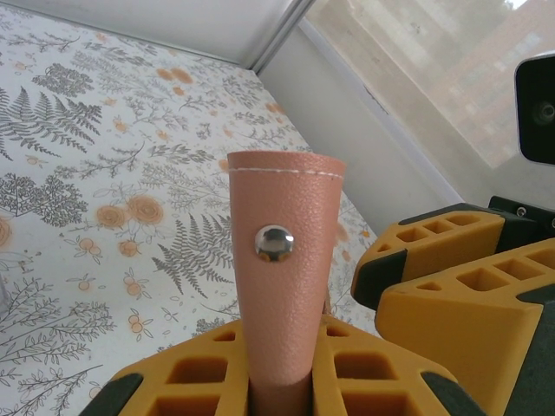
### Could you work out the distance between the spot at (475, 188) and the spot at (389, 150), in inches? A rough figure will do.
Somewhere around 8 inches.

### If I'm looking through this camera, how far away is the spot at (77, 339), in inches? A rough figure will do.
11 inches from the camera.

### Is the spot at (389, 150) nearer the camera than the spot at (445, 378), or is it the reverse?
Closer: the spot at (445, 378)

### Figure out whether the spot at (68, 213) or the spot at (473, 32) is nearer the camera.
Pretty sure it's the spot at (68, 213).

### How far is it from the spot at (445, 378) over to the spot at (473, 32), in inches? A rough figure will do.
Around 31 inches.

